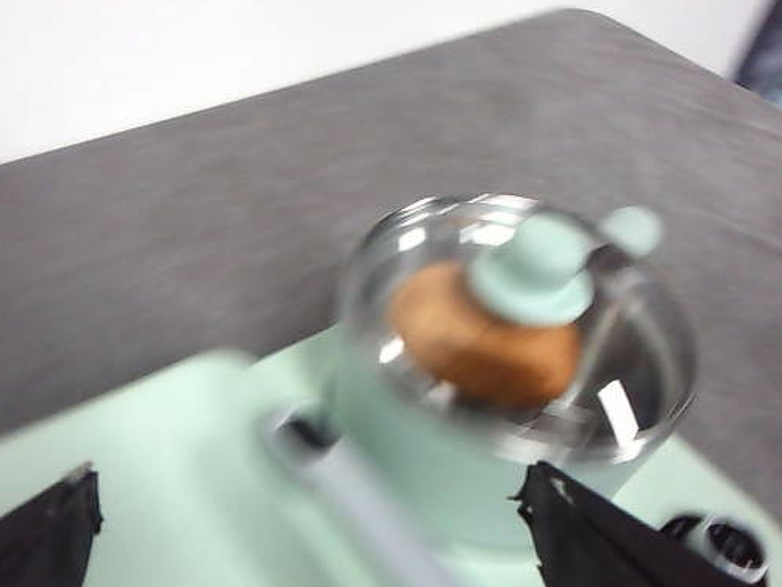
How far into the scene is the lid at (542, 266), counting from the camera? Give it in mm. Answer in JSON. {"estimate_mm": 298}
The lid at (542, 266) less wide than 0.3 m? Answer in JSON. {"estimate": true}
